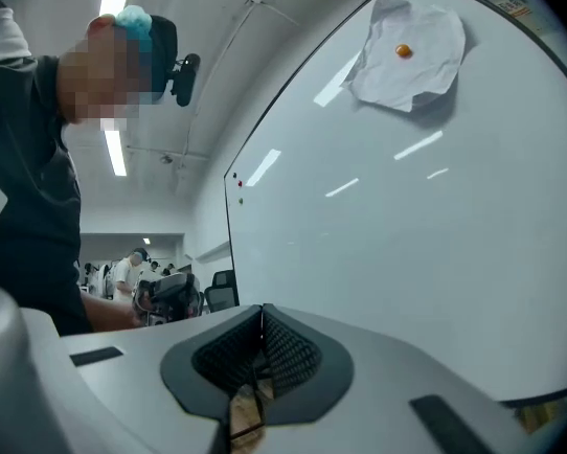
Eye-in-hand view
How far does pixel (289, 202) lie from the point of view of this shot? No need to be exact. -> 443 mm.
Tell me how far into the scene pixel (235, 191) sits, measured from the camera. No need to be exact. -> 745 mm.
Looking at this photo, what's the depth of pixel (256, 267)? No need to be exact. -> 592 mm.
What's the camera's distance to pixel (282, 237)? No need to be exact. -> 468 mm.
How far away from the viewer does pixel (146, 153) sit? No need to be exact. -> 1796 mm.
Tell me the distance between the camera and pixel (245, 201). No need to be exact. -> 660 mm.
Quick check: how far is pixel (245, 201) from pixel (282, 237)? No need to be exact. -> 289 mm.
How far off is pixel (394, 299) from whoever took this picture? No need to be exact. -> 232 mm.
